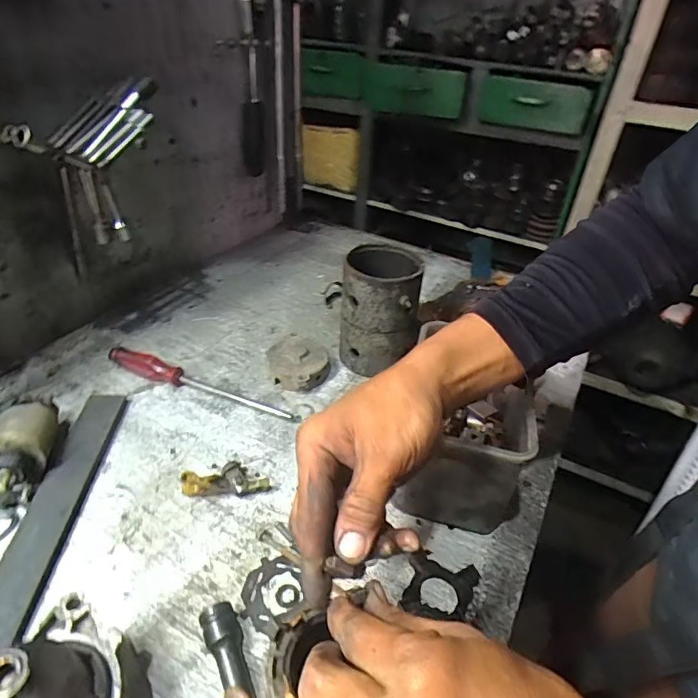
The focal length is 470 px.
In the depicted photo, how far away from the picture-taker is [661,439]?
1318 mm

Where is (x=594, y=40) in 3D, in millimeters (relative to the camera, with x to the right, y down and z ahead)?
(607, -762, 1168)

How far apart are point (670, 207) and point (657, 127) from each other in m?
0.908

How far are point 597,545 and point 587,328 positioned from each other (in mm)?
1387

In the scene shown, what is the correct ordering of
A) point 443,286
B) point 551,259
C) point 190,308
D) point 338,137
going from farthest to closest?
point 338,137 > point 443,286 > point 190,308 > point 551,259

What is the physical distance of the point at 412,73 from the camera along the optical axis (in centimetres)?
116.8

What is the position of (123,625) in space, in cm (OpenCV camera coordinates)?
(-16.2, 19.8, 33.8)

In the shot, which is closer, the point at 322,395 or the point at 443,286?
the point at 322,395

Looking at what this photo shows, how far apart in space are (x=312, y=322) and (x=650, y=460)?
1.215 meters

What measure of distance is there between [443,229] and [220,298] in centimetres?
103.7

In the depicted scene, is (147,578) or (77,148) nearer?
(147,578)

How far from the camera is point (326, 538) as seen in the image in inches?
10.60

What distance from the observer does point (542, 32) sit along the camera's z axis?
3.829ft

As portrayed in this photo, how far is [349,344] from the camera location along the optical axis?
55.4 cm

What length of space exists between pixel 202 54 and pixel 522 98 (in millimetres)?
886

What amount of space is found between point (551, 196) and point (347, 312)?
1.122 meters

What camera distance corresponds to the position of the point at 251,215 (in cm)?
84.2

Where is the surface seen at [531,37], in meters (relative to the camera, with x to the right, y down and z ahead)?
(0.457, -0.781, 1.184)

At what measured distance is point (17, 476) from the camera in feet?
1.310

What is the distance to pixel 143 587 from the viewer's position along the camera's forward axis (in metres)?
0.359

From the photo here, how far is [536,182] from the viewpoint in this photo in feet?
4.586

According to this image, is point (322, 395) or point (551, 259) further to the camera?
point (322, 395)

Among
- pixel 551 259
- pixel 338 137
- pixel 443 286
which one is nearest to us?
pixel 551 259
